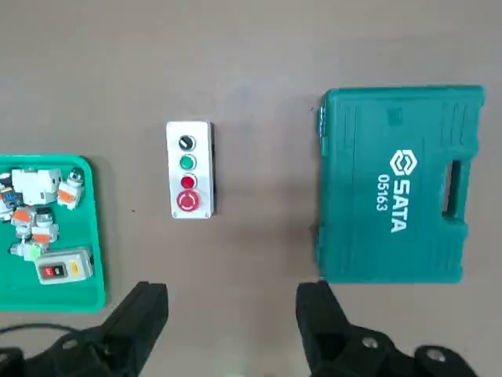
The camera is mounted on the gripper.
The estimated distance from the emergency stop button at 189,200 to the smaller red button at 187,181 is 0.03 metres.
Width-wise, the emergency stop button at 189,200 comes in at 0.04 metres.
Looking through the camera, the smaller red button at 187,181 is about 0.52 metres away.
